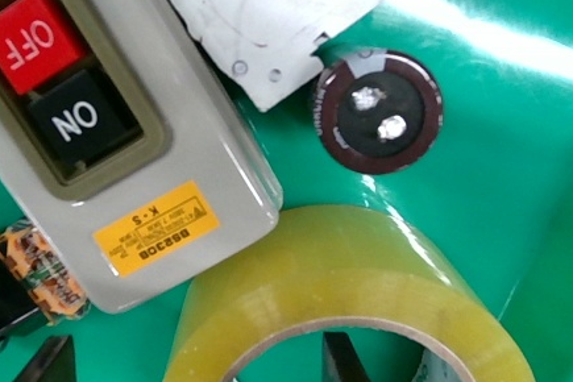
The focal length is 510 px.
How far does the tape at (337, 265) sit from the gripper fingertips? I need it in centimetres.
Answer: ~5.7 centimetres.
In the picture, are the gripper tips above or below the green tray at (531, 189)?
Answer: Below.
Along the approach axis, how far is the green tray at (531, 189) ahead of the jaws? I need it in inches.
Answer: ~0.6 inches.
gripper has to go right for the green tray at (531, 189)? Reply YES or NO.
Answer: YES.
